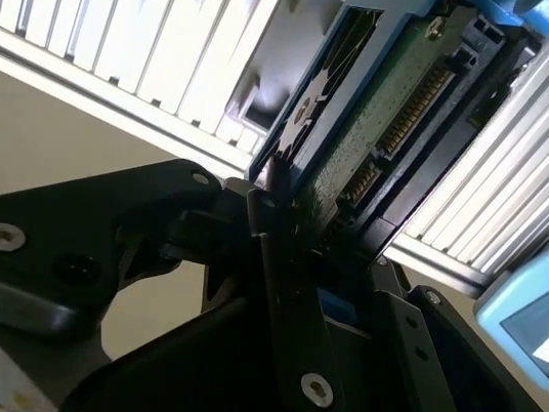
front-most of the spot at pixel <42, 162>, the spot at pixel <168, 67> = spot at pixel <168, 67>
front-most of the spot at pixel <198, 254>, the spot at pixel <240, 339> = spot at pixel <240, 339>
distance camera to the spot at pixel <157, 382> (centimeters) = 6.3
the spot at pixel <182, 361> depth from viewpoint (centimeters) = 6.9
the spot at pixel <185, 333> → the spot at pixel <240, 339> length (centimeters) = 1.1
distance the spot at pixel <42, 162> to the spot at pixel <168, 67> (centimeters) = 110.4
